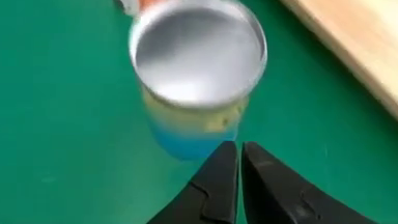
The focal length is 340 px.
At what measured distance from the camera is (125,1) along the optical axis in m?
0.277

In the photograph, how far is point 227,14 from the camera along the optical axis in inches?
6.84

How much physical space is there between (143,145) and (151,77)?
0.319ft

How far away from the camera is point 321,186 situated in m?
0.237

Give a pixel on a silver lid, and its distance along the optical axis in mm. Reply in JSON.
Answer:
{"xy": [198, 52], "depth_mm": 166}

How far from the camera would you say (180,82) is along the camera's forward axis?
159mm

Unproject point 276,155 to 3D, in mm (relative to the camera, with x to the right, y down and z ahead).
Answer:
(56, 31, 246)

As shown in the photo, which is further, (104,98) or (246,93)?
(104,98)

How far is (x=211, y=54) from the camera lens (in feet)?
0.543

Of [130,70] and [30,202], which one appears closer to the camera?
[30,202]

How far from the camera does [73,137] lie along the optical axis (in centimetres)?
24.8

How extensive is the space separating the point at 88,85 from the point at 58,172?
0.069m

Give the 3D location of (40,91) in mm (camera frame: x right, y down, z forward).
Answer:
(-120, -16, 261)

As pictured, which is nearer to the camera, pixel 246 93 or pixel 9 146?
pixel 246 93

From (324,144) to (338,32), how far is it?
83 mm

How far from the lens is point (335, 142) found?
0.822ft

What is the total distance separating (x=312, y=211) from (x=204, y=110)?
9.9 cm

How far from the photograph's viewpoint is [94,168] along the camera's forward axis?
0.239 metres
